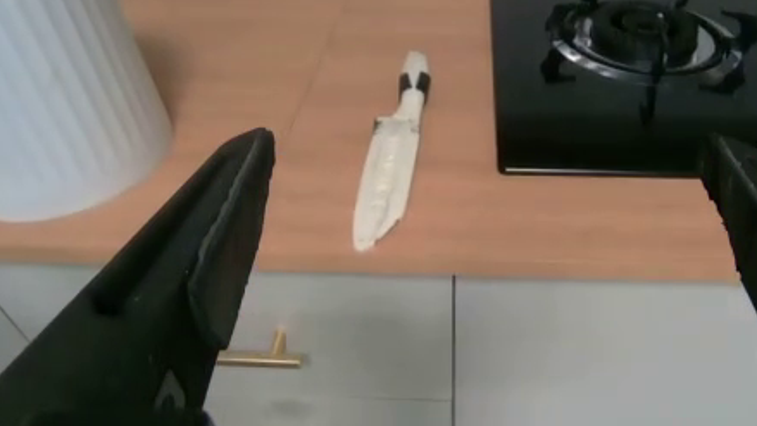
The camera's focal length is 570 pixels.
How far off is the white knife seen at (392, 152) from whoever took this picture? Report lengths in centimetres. Estimated at 47.2 cm.
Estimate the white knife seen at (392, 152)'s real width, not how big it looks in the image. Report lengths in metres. 0.039 m, roughly.
